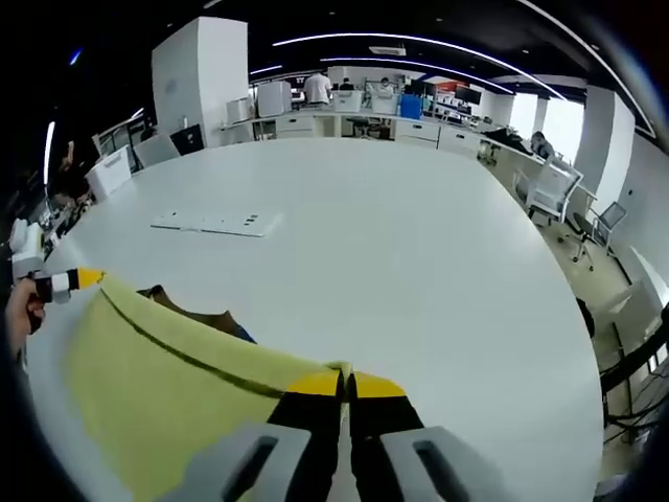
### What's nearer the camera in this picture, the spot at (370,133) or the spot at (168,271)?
spot at (168,271)

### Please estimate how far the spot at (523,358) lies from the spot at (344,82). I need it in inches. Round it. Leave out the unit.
284

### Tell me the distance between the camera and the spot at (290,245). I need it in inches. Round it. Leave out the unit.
10

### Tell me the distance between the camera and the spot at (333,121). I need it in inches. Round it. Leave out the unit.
88

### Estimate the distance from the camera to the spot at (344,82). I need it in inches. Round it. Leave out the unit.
186

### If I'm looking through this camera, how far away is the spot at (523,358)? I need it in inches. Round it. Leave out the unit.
6

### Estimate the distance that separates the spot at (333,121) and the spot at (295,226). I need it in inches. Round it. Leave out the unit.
103

